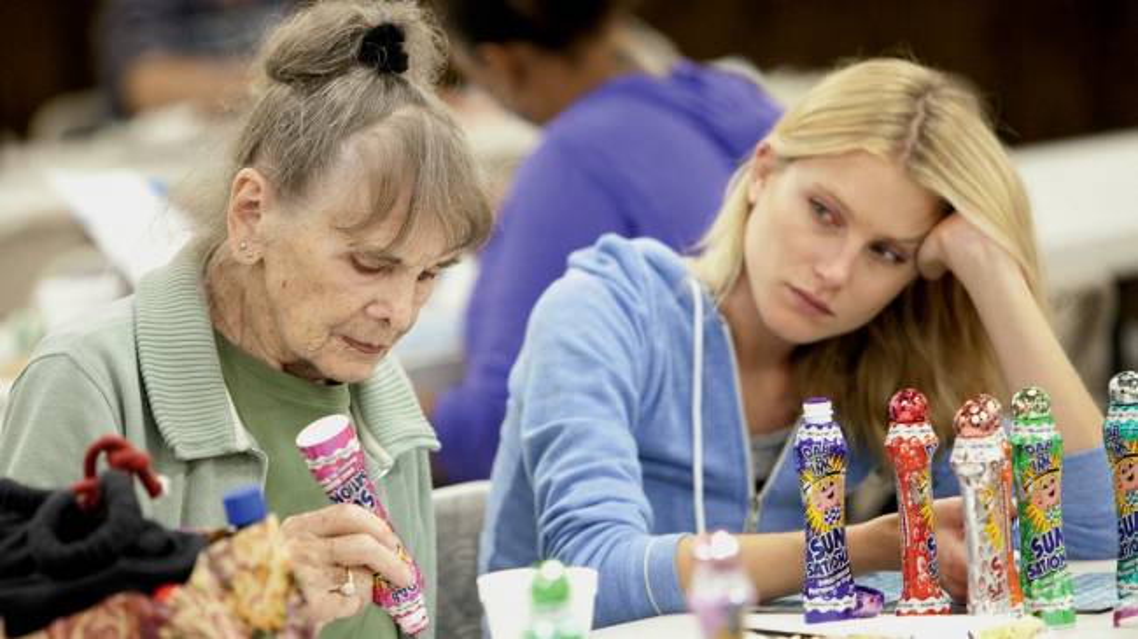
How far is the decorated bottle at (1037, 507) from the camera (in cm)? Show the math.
Edges: (1033, 388), (1049, 626)
Actual size ≈ 15.5 cm
Size in pixels = sqrt((1049 - 1033)^2 + (626 - 388)^2) = 239 px
Focal length ≈ 5290 px
Depth = focal length * actual size / size in pixels = 5290 * 15.5 / 239 = 343.1 cm
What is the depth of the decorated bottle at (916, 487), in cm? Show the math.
Edges: (908, 388), (924, 615)
Actual size ≈ 14.8 cm
Size in pixels = sqrt((924 - 908)^2 + (615 - 388)^2) = 228 px
Depth = focal length * actual size / size in pixels = 5290 * 14.8 / 228 = 343.4 cm
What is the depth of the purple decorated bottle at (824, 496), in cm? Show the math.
Edges: (816, 398), (830, 621)
Actual size ≈ 14.5 cm
Size in pixels = sqrt((830 - 816)^2 + (621 - 398)^2) = 223 px
Depth = focal length * actual size / size in pixels = 5290 * 14.5 / 223 = 344.0 cm
